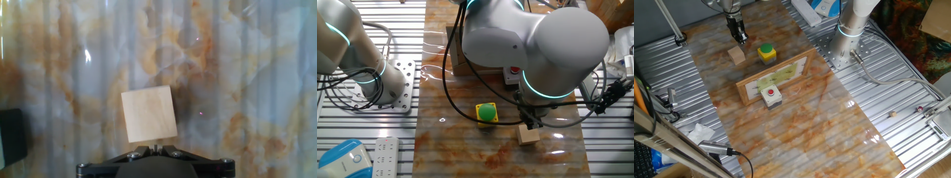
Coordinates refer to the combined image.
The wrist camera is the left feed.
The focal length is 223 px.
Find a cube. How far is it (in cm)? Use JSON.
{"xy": [149, 113], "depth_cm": 26.2}
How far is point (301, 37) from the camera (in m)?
0.313
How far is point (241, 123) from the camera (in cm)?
32.0
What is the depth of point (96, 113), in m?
0.323
